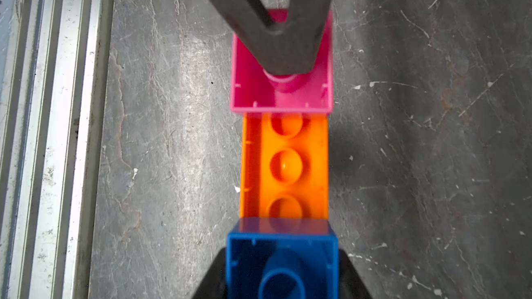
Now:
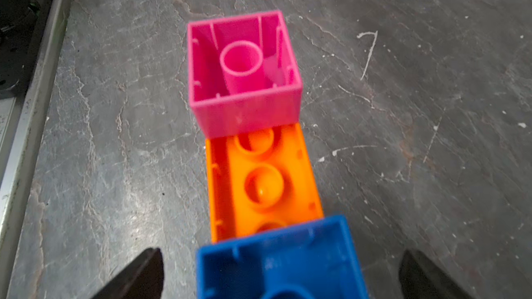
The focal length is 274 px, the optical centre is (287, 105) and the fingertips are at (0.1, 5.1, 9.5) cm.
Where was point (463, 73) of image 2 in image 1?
out of view
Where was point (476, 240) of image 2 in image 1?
[476, 196]
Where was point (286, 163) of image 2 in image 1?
[309, 147]
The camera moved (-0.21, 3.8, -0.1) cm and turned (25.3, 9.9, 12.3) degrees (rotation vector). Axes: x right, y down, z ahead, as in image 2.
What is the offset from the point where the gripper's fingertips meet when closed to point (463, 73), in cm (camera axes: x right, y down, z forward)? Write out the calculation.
Match in image 1: out of view, so can't triangulate
Depth ~ 27.2 cm
Right of the camera ~ 17.6 cm
Down from the camera ~ -2.9 cm
Offset = (right, down, depth) - fingertips = (17.6, -2.9, 27.2) - (0.1, 5.1, 9.5) = (17.5, -8.0, 17.7) cm
Would the fingertips close on that exact spot? no
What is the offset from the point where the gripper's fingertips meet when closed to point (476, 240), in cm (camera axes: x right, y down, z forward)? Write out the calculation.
Match in image 1: (476, 196)
Lens distortion: small
Corrected for the turn = (476, 196) rotated by (-25.3, -9.9, -12.3) degrees = (477, 293)
Shift in y = 293 - 240 = 53 px
Pixels from centre = 293 - 105 = 188 px
Depth = (focal length * move down - pixels from centre * move ahead) / shift = (274 * 3.8 - 188 * (-0.1)) / 53 = (1041.2 - (-18.8)) / 53 = 1060 / 53 = 20.0 cm
Right of the camera ~ 13.8 cm
Down from the camera ~ 9.2 cm
Offset = (right, down, depth) - fingertips = (13.8, 9.2, 20.0) - (0.1, 5.1, 9.5) = (13.7, 4.1, 10.5) cm
Would the fingertips close on that exact spot? no
